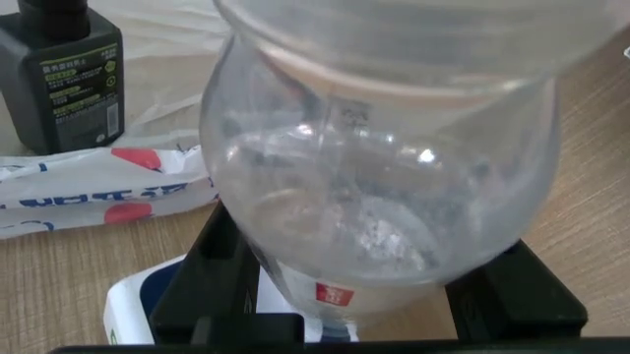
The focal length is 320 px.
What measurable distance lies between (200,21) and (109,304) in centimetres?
26.6

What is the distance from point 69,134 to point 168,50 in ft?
0.451

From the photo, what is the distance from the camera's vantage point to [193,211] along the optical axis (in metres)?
0.260

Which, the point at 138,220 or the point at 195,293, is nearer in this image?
the point at 195,293

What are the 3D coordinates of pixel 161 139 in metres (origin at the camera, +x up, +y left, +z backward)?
(0.034, 0.137, -0.291)

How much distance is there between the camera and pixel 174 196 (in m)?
0.221

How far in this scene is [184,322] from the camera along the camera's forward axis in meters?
0.064

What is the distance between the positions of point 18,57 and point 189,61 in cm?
17.1

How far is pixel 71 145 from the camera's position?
0.762ft

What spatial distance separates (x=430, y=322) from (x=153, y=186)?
0.845 feet

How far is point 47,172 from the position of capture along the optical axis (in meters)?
0.164

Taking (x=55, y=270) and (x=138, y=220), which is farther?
(x=138, y=220)

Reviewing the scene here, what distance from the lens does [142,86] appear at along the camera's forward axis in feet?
1.034

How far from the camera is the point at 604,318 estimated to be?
29.2cm

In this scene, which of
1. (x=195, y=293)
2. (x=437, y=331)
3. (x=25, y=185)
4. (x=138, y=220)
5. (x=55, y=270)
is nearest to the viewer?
(x=195, y=293)

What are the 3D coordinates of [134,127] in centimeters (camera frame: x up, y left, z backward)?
(4.4, 15.9, -28.5)

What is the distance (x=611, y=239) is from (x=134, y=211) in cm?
39.1

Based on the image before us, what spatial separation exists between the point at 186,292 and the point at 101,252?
18.9 cm

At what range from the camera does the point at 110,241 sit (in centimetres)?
22.3

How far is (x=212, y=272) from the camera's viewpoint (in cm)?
7.5

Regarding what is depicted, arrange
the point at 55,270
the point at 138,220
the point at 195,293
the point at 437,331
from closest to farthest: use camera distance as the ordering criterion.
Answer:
1. the point at 195,293
2. the point at 55,270
3. the point at 138,220
4. the point at 437,331

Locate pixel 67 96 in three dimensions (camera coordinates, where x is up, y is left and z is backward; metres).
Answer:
(0.051, 0.157, -0.204)

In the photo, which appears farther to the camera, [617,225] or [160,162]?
[617,225]
